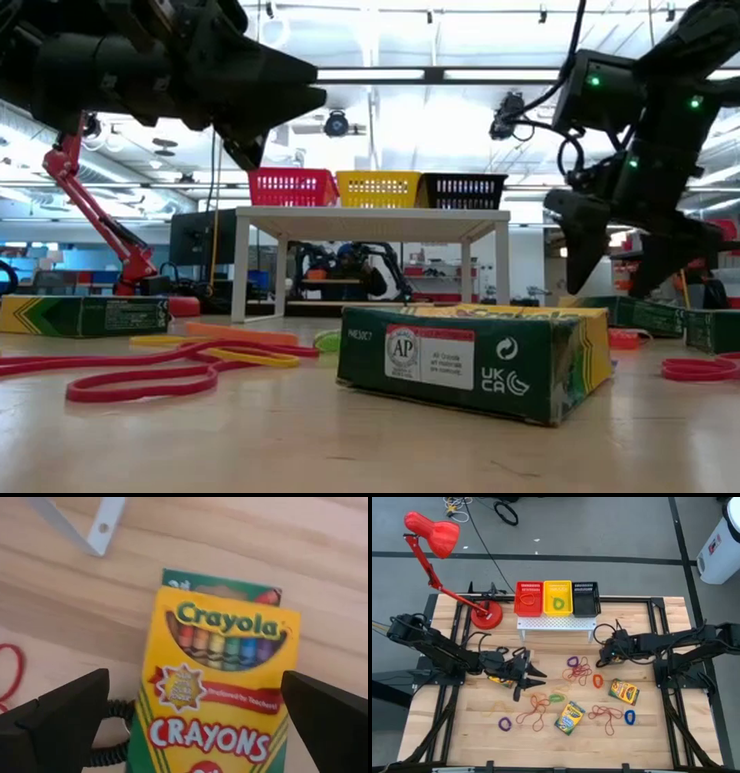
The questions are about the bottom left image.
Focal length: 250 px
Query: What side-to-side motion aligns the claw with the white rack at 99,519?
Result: Probably 6.1 centimeters to the left.
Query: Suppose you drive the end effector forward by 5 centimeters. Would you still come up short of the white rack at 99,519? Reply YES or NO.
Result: YES
